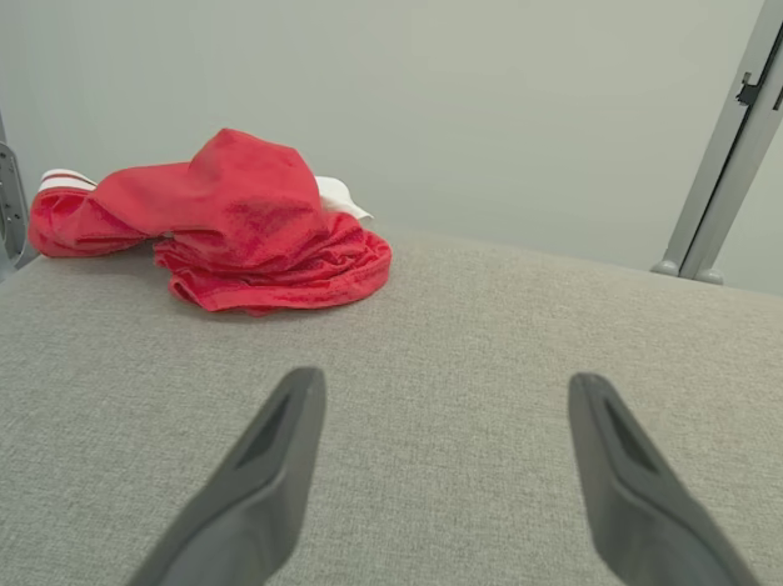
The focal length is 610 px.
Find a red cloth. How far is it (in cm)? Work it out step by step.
Location: (263, 255)
Edges: (190, 302), (243, 133)
Span in pixels = √((243 − 190)² + (302 − 133)²) = 177 px
Physical span ≈ 10.3 cm
Depth = focal length × physical span ÷ span in pixels = 610 × 10.3 ÷ 177 = 35.5 cm
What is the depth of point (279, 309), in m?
0.382
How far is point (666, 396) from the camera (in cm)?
36.2
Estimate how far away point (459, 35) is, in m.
0.747
